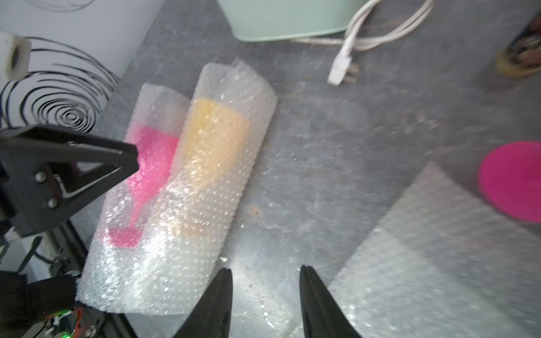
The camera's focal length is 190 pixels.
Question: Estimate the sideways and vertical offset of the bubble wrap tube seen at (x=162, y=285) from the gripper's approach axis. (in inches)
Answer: In the end effector's frame, pointing the fingers straight at the bubble wrap tube seen at (x=162, y=285) calls for a shift of 5.0 inches left and 5.3 inches down.

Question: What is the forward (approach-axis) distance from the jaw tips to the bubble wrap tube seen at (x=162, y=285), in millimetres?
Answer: Along where the gripper points, the separation between its tips and the bubble wrap tube seen at (x=162, y=285) is 83 millimetres.

